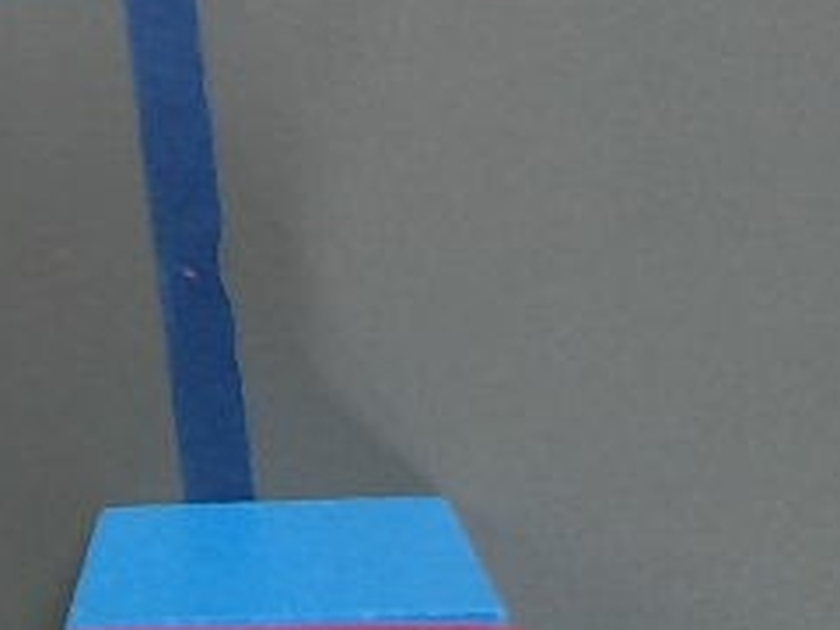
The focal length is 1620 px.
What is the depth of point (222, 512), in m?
0.218
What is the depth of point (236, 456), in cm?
22.7
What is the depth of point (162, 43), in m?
0.226
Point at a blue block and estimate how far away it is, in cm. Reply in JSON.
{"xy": [155, 561], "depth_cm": 19.4}
